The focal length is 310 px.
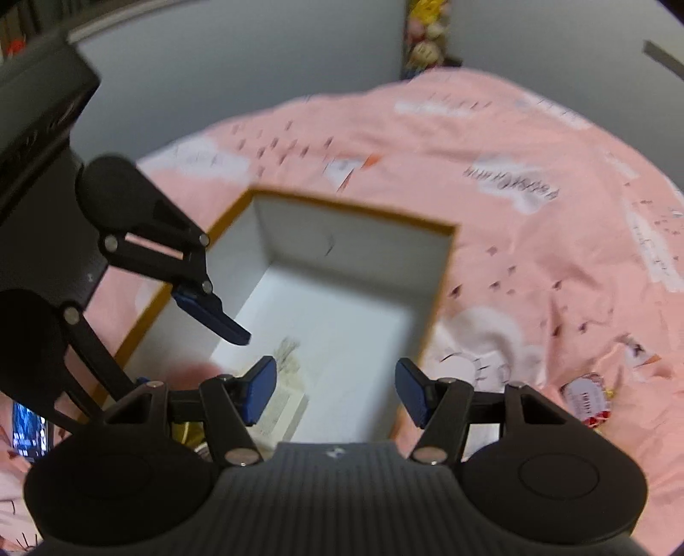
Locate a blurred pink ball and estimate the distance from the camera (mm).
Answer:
[190,372], 275 mm

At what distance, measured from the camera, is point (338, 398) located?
287 millimetres

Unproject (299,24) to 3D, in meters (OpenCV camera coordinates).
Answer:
(-0.166, -1.213, 1.103)

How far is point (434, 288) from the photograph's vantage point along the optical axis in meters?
0.320

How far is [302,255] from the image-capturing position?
371mm

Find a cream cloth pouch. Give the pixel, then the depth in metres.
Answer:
(287, 351), 0.320 metres

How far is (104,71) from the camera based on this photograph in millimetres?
704

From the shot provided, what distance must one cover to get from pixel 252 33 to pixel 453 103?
3.137 ft

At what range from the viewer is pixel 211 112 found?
114.0 cm

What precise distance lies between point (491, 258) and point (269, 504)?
1.196 ft

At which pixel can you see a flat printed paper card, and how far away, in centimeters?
(280,404), 26.3 centimeters

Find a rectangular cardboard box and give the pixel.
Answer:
(436, 274)

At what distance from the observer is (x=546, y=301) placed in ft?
1.041

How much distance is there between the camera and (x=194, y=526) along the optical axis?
3.3cm

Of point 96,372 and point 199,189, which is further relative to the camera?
point 199,189

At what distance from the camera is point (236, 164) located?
0.437 metres

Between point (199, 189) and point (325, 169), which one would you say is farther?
point (325, 169)

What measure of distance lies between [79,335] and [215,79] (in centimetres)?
135.7

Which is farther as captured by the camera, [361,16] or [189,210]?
[361,16]

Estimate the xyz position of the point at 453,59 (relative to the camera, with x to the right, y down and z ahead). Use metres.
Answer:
(0.740, -1.435, 1.543)

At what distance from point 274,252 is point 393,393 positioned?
0.217 metres
